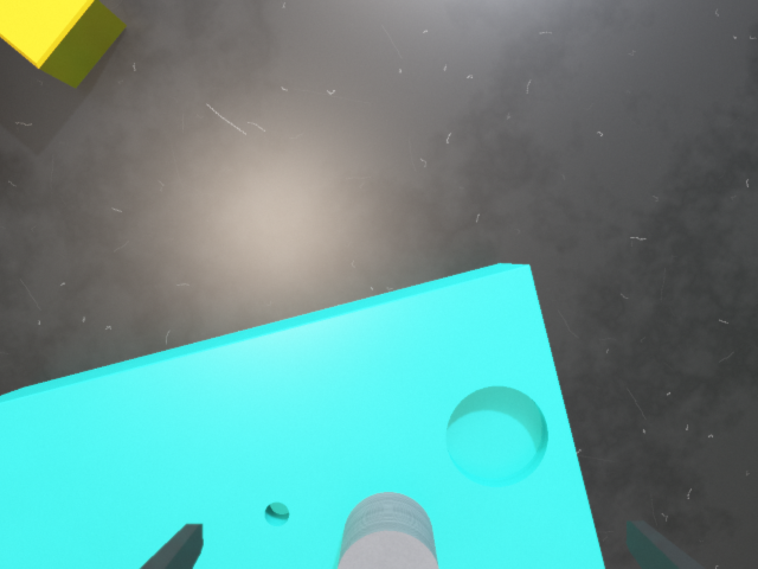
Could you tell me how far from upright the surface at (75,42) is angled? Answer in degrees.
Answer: 0
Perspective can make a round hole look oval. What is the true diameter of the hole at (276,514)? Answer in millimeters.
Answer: 9
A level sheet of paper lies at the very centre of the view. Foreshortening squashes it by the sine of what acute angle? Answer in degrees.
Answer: 87
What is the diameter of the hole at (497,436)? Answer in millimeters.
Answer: 35
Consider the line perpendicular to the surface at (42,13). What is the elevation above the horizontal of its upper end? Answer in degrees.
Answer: 90
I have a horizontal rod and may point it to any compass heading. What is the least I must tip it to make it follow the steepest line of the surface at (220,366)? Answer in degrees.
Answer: 0
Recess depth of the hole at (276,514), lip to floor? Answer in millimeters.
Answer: 10
